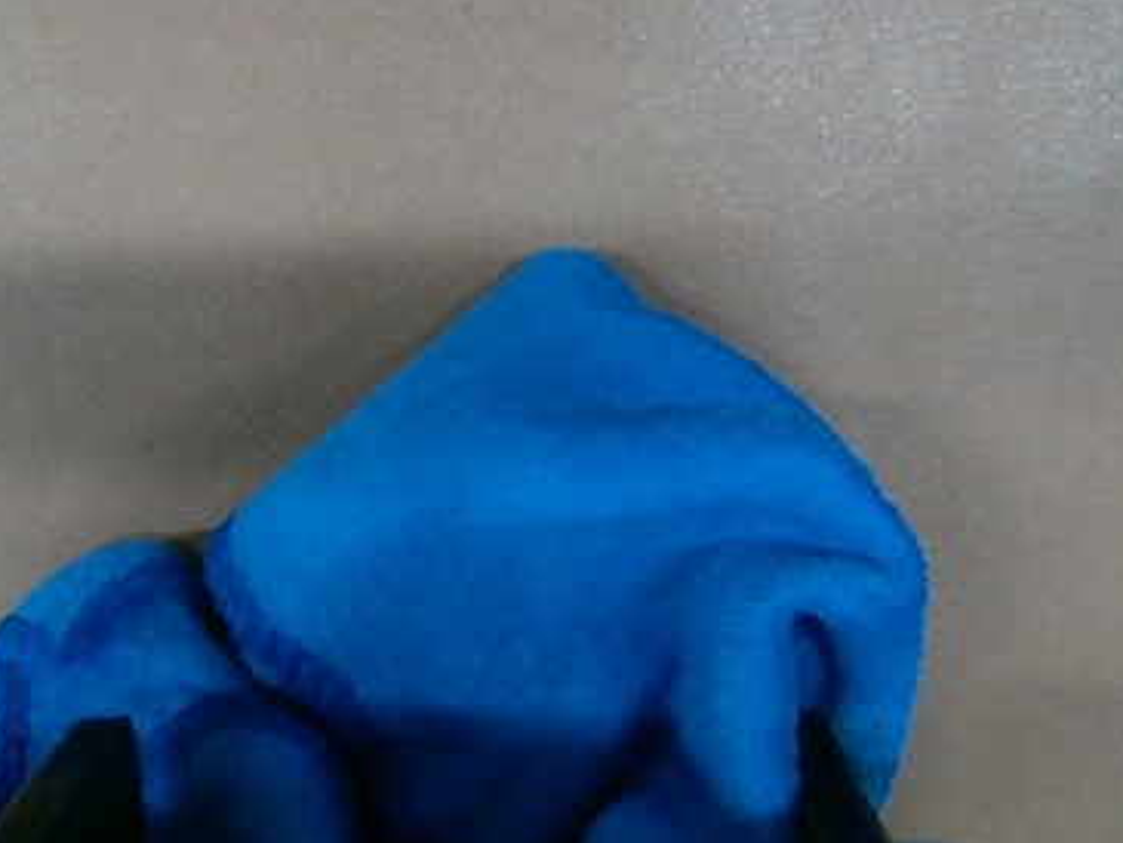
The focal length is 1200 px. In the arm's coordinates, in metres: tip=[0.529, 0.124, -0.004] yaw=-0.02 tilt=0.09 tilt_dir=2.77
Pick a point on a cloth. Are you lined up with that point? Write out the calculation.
Cloth: pixel (466, 696)
Spot straight below the gripper: (452, 749)
Gap right in the image ~ 0.006 m
Gap up in the image ~ 0.018 m
Image right, in the arm's axes = (cos(yaw), sin(yaw)) = (cos(-0.02), sin(-0.02)) = (1.000, -0.020)
Image up, in the arm's axes = (-sin(yaw), cos(yaw)) = (0.020, 1.000)
Move = gap right * image right + gap up * image up = 0.006 * (1.000, -0.020) + 0.018 * (0.020, 1.000) = (0.006, 0.018) m
Target = tip + move = (0.529, 0.124) + (0.006, 0.018) = (0.535, 0.142) m
Distance to move = sqrt(0.006**2 + 0.018**2) = 0.019 m
Lined up (within 0.02 m)? 0.019 < 0.02, so yes
